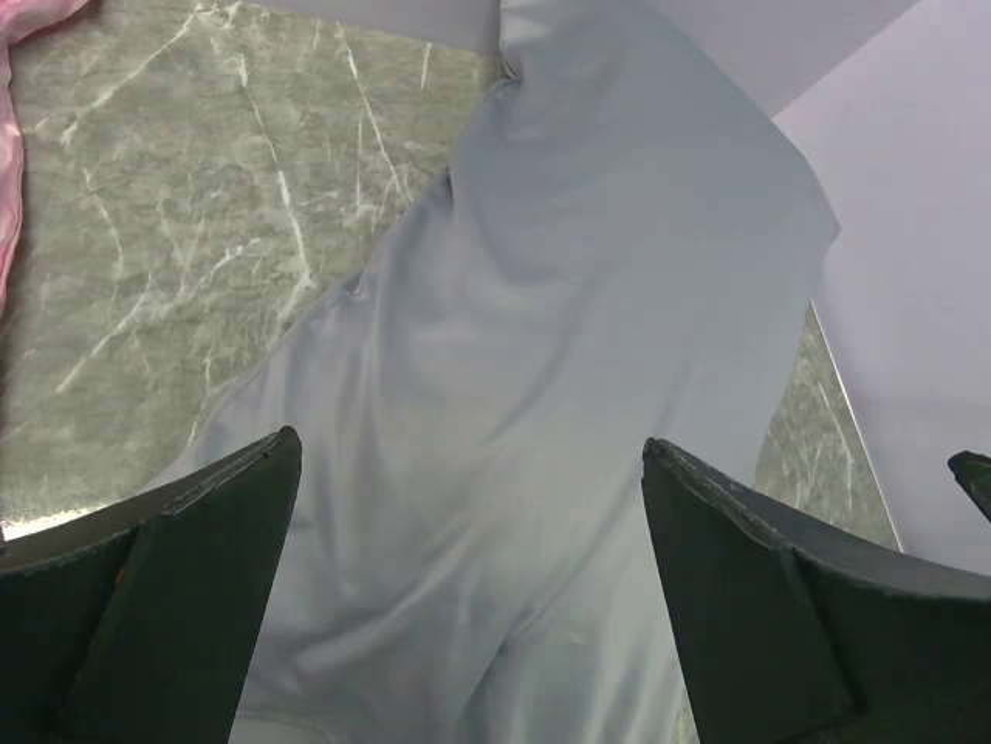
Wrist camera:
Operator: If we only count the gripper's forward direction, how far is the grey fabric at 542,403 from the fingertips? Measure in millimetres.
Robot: Approx. 102 mm.
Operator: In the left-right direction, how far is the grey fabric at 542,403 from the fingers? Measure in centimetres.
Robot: It's 2.9 cm to the right.
